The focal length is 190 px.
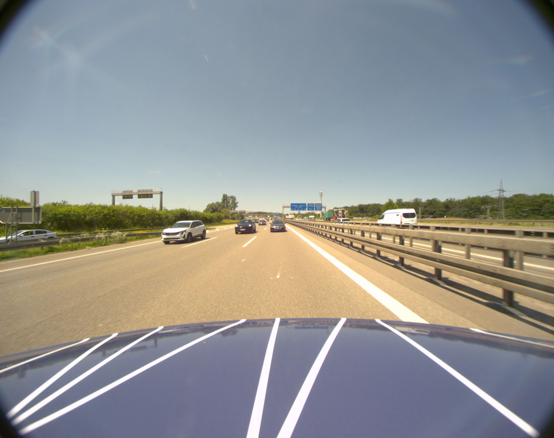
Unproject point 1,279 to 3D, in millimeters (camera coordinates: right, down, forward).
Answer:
(-9052, 1900, 6370)

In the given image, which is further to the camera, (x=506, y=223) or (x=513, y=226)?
(x=506, y=223)

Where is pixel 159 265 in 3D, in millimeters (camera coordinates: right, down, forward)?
(-4601, 1722, 7551)

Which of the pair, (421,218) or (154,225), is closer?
(421,218)

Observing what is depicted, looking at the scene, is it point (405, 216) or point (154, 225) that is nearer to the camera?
point (405, 216)

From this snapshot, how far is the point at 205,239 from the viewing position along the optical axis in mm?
17165

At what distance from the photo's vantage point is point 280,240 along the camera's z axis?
14976 millimetres

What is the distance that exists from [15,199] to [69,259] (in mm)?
25381

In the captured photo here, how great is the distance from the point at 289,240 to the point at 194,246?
22.1ft

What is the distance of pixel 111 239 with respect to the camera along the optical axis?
49.2 ft

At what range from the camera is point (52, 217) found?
25.2 metres

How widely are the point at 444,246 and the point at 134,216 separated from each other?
151 ft

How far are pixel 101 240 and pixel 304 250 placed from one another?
14.3m

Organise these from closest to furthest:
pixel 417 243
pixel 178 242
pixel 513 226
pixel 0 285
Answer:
pixel 417 243
pixel 0 285
pixel 178 242
pixel 513 226

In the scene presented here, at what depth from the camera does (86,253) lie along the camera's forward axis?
1146 cm

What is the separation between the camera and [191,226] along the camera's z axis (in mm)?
15642

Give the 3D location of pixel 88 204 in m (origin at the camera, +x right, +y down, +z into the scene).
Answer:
(-31.79, -2.75, 32.66)

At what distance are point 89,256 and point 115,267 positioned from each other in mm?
4652

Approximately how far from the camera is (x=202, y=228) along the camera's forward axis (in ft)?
54.7

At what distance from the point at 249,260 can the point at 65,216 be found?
33.1 metres

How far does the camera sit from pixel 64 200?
31202 mm

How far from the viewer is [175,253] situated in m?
10.2

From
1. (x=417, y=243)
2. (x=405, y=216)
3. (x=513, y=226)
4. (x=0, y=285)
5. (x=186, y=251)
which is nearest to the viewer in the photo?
(x=417, y=243)
